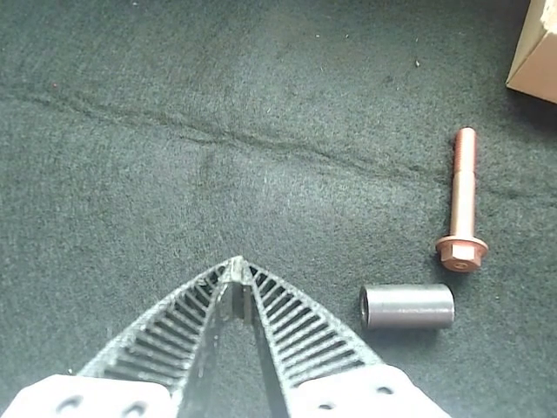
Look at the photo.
[request] I need the actual distance from the point at x=477, y=232 to the point at x=37, y=281, not the on-screen one. Give it in millimetres.
[reply] approx 188mm
[request] What distance separates the short grey sleeve located at x=408, y=306 from the camera in millimetres?
[reply] Around 144mm.
[request] what depth is the point at x=37, y=281 at
Give it in millimetres.
[reply] Somewhere near 164mm.
[request] For this photo, is the point at x=385, y=110 or the loose copper-coloured bolt located at x=461, y=205 closer to the camera?
[reply] The loose copper-coloured bolt located at x=461, y=205 is nearer the lens.
[request] Out of the point at x=162, y=196 and the point at x=428, y=43, which is closer in?
[reply] The point at x=162, y=196 is closer.
[request] What depth does the camera see the point at x=388, y=220 at in millimetres?
[reply] I'd say 176mm.
